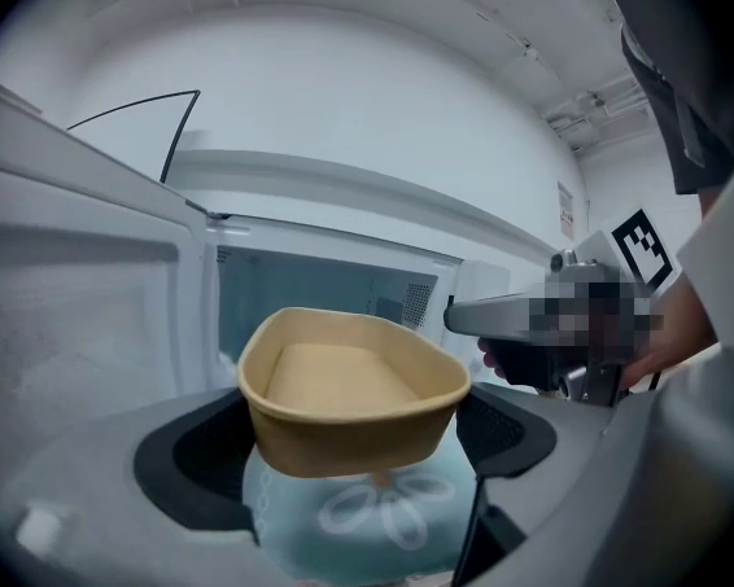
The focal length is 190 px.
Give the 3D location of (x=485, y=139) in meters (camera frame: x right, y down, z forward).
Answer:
(0.870, -1.114, 1.077)

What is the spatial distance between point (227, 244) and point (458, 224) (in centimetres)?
134.4

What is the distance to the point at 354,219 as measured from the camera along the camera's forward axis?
1.01 meters

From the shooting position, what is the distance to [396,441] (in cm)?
7.1

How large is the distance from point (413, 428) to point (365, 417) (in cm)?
2.5

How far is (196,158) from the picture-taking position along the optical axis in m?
0.68

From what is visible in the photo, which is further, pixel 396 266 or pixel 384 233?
pixel 384 233

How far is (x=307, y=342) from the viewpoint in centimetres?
18.8

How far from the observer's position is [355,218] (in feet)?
3.33

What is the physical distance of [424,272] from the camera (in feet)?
0.88

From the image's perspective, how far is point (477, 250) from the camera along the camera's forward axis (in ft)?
4.17

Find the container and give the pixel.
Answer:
(352, 397)

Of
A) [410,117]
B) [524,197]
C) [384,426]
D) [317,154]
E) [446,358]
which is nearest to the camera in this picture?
[384,426]

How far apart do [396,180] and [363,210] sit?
0.770 ft

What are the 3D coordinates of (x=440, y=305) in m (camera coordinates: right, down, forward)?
(0.111, 0.018, 0.288)

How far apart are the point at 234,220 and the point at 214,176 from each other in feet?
3.46

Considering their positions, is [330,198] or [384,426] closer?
[384,426]

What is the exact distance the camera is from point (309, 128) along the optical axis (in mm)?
768

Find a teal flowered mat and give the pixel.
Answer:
(376, 515)
